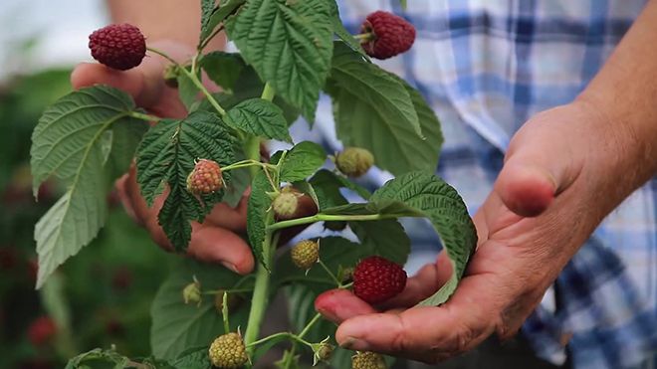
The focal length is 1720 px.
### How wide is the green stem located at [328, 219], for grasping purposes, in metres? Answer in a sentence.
A grasp on the green stem located at [328, 219] requires a jaw opening of about 0.003 metres.

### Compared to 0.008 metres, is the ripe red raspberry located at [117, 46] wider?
Yes.

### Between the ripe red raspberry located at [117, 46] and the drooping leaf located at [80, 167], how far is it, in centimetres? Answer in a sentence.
Taking depth into account, the drooping leaf located at [80, 167] and the ripe red raspberry located at [117, 46] are 6.6 centimetres apart.

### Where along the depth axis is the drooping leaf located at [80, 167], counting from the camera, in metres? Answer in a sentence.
From the lens, the drooping leaf located at [80, 167] is about 0.768 metres away.

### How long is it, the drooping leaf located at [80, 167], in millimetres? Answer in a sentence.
The length of the drooping leaf located at [80, 167] is about 93 millimetres.

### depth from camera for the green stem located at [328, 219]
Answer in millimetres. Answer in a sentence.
The z-distance from the camera to the green stem located at [328, 219] is 689 millimetres.

